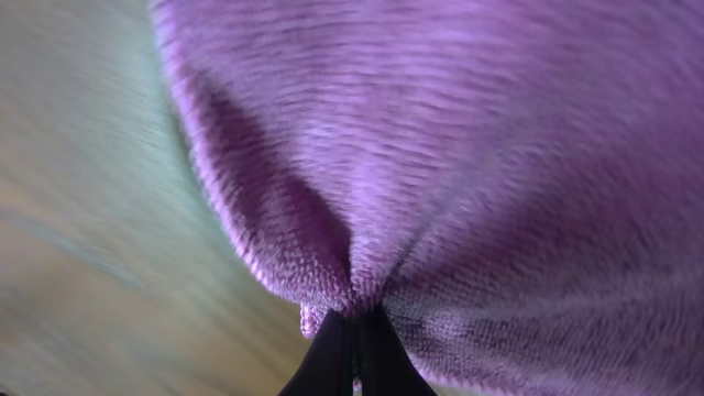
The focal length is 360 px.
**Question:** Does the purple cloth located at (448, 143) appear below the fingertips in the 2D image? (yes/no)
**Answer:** No

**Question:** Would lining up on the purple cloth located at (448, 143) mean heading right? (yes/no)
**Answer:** Yes

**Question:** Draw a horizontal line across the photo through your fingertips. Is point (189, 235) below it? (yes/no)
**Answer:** No

